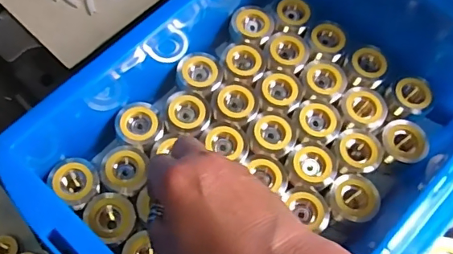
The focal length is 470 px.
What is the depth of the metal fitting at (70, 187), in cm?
38.3
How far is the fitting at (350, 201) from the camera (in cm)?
38.0
